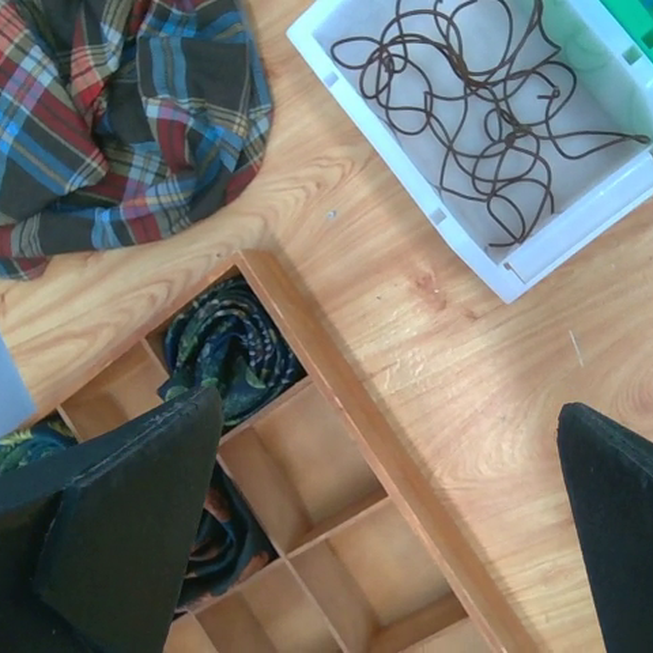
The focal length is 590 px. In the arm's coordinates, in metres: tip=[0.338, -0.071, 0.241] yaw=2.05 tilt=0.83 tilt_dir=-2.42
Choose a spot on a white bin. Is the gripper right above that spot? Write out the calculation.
White bin: at (563, 252)
Where the gripper would land: (484, 339)
Gap right in the image ~ 0.045 m
Gap up in the image ~ 0.052 m
Image right, in the arm's axes = (cos(yaw), sin(yaw)) = (cos(2.05), sin(2.05)) = (-0.461, 0.887)
Image up, in the arm's axes = (-sin(yaw), cos(yaw)) = (-0.887, -0.461)
Move = gap right * image right + gap up * image up = 0.045 * (-0.461, 0.887) + 0.052 * (-0.887, -0.461) = (-0.067, 0.016) m
New position = tip + move = (0.338, -0.071) + (-0.067, 0.016) = (0.271, -0.055) m
Distance to move = sqrt((-0.067)**2 + 0.016**2) = 0.069 m
Lined up (within 0.02 m)? 0.069 >= 0.02, so no
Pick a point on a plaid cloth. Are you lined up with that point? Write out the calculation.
Plaid cloth: at (34, 121)
Where the gripper would land: (484, 339)
Gap right in the image ~ -0.280 m
Gap up in the image ~ 0.131 m
Image right, in the arm's axes = (cos(yaw), sin(yaw)) = (cos(2.05), sin(2.05)) = (-0.461, 0.887)
Image up, in the arm's axes = (-sin(yaw), cos(yaw)) = (-0.887, -0.461)
Move = gap right * image right + gap up * image up = -0.280 * (-0.461, 0.887) + 0.131 * (-0.887, -0.461) = (0.013, -0.309) m
New position = tip + move = (0.338, -0.071) + (0.013, -0.309) = (0.351, -0.380) m
Distance to move = sqrt(0.013**2 + (-0.309)**2) = 0.309 m
Lined up (within 0.02 m)? 0.309 >= 0.02, so no
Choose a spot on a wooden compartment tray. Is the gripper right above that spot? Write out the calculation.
Wooden compartment tray: at (347, 395)
Where the gripper would land: (484, 339)
Gap right in the image ~ -0.079 m
Gap up in the image ~ -0.035 m
Image right, in the arm's axes = (cos(yaw), sin(yaw)) = (cos(2.05), sin(2.05)) = (-0.461, 0.887)
Image up, in the arm's axes = (-sin(yaw), cos(yaw)) = (-0.887, -0.461)
Move = gap right * image right + gap up * image up = -0.079 * (-0.461, 0.887) + (-0.035) * (-0.887, -0.461) = (0.067, -0.054) m
New position = tip + move = (0.338, -0.071) + (0.067, -0.054) = (0.405, -0.125) m
Distance to move = sqrt(0.067**2 + (-0.054)**2) = 0.086 m
Lined up (within 0.02 m)? 0.086 >= 0.02, so no
